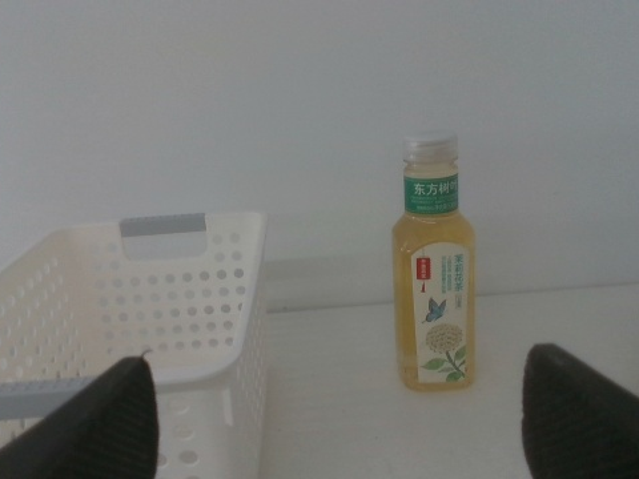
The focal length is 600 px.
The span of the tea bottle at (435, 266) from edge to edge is 6.0 centimeters.
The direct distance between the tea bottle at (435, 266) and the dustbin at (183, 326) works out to 24.2 centimeters.
